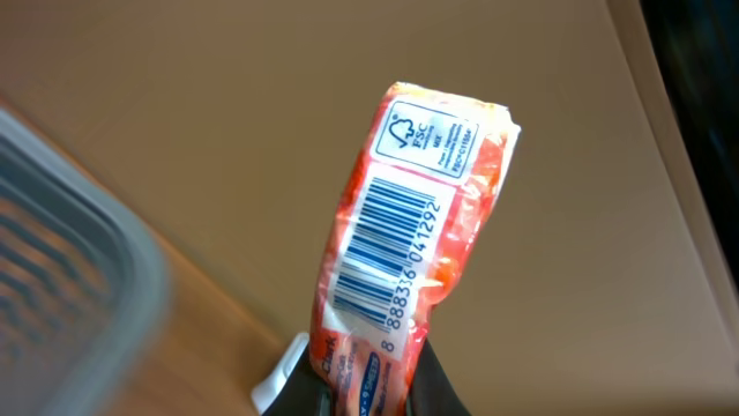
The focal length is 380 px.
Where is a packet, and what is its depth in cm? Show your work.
Position in the image: (422, 191)
Edge pixels: (333, 223), (460, 276)
Size in pixels = √((460 − 333)² + (276 − 223)²) = 138 px
Physical size ≈ 2.6 cm
Depth = focal length × physical size ÷ size in pixels = 380 × 2.6 ÷ 138 = 7.2 cm
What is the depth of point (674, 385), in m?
0.837
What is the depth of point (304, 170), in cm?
61.1
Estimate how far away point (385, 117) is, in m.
0.074
